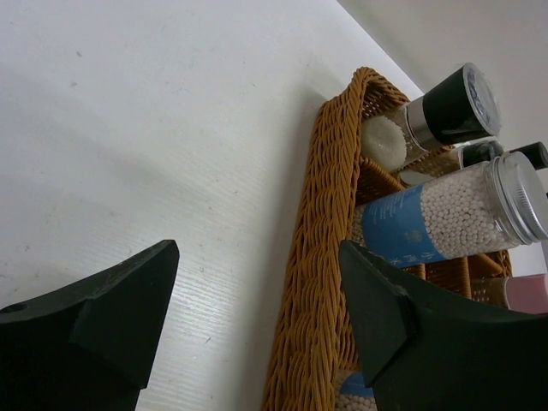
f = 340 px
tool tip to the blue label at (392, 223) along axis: 7 cm
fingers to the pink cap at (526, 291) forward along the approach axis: 6 cm
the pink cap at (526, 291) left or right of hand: right
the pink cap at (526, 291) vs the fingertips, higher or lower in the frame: lower
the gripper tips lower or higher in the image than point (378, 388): higher
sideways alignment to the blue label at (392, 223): 10 cm right
